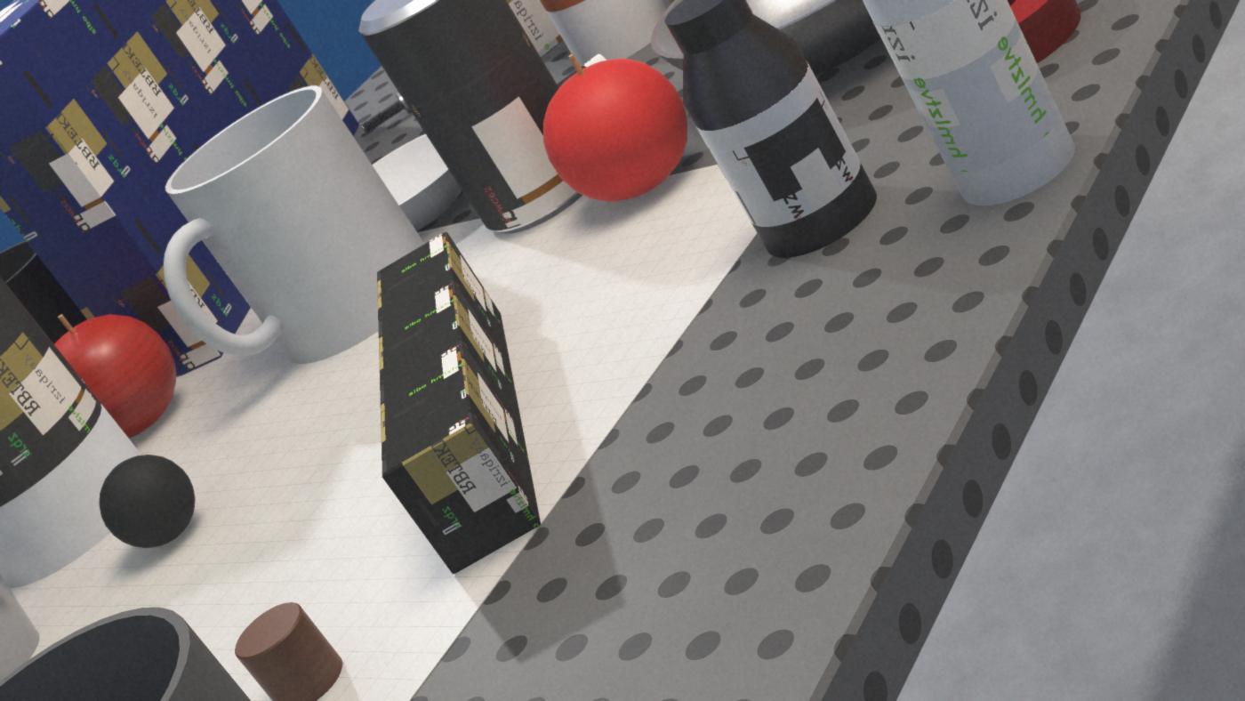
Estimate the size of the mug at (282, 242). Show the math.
Actual size ≈ 11.5 cm
Edges: (178, 312), (380, 177)
Apparent size = √((380 - 178)² + (312 - 177)²) = 243 px
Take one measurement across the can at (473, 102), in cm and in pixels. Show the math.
Actual size ≈ 6.5 cm
Edges: (425, 134), (541, 59)
Apparent size = √((541 - 425)² + (134 - 59)²) = 138 px
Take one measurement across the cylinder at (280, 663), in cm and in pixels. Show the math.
Actual size ≈ 2.6 cm
Edges: (258, 682), (320, 632)
Apparent size = √((320 - 258)² + (682 - 632)²) = 80 px
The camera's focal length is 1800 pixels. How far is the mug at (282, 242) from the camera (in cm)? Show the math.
Depth = focal length × actual size / apparent size = 1800 × 11.5 / 243 = 85.2 cm
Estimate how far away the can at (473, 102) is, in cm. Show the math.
Depth = focal length × actual size / apparent size = 1800 × 6.5 / 138 = 84.8 cm
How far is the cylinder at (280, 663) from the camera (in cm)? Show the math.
Depth = focal length × actual size / apparent size = 1800 × 2.6 / 80 = 58.5 cm
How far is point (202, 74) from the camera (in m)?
1.033
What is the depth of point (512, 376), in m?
0.730
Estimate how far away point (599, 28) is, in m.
1.001
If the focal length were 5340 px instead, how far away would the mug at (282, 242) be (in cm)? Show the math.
Depth = focal length × actual size / apparent size = 5340 × 11.5 / 243 = 252.7 cm
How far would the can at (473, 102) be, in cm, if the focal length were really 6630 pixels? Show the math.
Depth = focal length × actual size / apparent size = 6630 × 6.5 / 138 = 312.3 cm
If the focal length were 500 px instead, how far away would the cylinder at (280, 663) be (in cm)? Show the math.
Depth = focal length × actual size / apparent size = 500 × 2.6 / 80 = 16.2 cm
